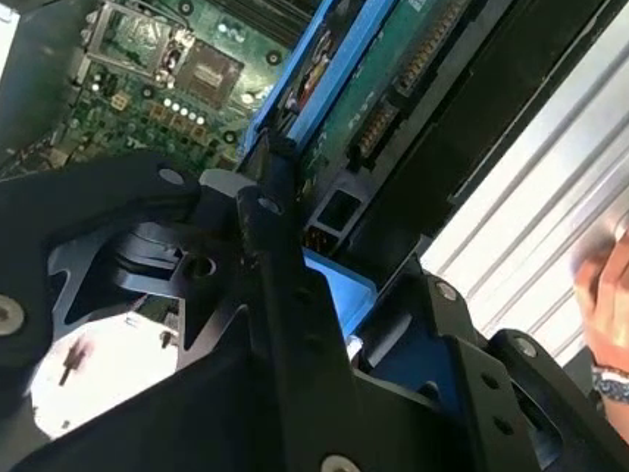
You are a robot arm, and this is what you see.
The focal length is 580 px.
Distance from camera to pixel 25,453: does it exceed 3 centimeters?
Yes

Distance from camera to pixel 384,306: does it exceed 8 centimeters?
Yes

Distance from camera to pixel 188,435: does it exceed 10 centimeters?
No

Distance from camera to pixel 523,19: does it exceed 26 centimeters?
No

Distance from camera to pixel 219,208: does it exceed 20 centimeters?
No

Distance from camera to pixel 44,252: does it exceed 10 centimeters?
No

